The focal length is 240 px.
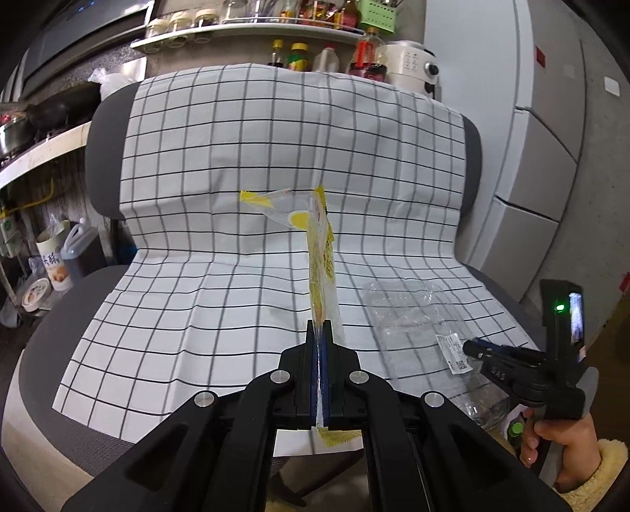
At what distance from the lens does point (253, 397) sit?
0.068 m

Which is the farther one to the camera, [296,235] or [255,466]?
[296,235]

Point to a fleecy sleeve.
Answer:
(602, 468)

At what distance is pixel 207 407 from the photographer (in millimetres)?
61

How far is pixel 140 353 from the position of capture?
214 millimetres

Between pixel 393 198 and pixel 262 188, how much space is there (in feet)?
0.807

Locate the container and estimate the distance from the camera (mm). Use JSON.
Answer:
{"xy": [410, 311], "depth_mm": 329}

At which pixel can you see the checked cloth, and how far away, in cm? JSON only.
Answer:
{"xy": [197, 276], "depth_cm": 35.3}

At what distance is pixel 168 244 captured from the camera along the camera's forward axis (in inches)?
15.15

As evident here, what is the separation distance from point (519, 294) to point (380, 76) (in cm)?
98.4

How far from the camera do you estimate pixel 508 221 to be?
494mm

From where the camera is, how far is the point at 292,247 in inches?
17.26

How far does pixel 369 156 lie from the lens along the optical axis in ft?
1.286

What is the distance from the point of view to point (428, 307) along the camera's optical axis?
340 mm

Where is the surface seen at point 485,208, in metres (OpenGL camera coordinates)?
(0.467, 0.166, -0.542)

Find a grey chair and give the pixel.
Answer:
(47, 347)

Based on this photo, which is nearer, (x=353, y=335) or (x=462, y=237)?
(x=353, y=335)

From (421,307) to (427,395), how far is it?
11.80 inches

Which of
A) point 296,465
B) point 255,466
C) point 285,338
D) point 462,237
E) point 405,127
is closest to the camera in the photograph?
point 255,466

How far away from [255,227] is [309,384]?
1.163 feet

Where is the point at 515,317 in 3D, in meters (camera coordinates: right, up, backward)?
(0.359, -0.089, -0.325)
